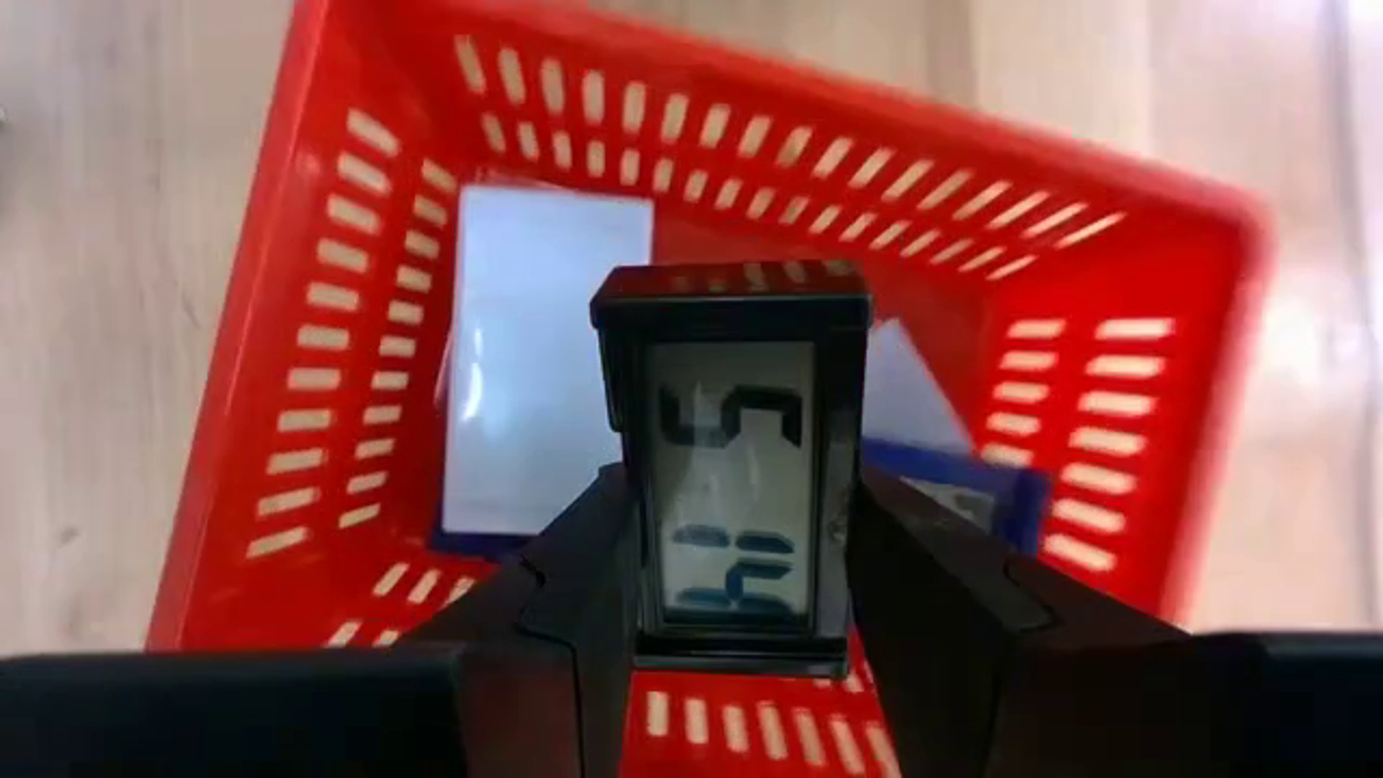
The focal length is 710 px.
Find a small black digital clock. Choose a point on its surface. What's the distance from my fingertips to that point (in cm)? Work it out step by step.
Where the fingertips would meet: pixel (755, 503), depth ≈ 10.9 cm
Small black digital clock: pixel (731, 338), depth ≈ 8.8 cm
Forward = object depth − fingertip depth = 8.8 − 10.9 = -2.1 cm
Right of the fingertips ≈ -0.5 cm
Down from the fingertips ≈ -2.4 cm
Total distance = √(forward² + right² + down²) = √((-2.1)² + (-0.5)² + (-2.4)²) = 3.2 cm
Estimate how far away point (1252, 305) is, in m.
0.113
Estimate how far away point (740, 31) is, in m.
0.161
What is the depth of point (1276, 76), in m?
0.172
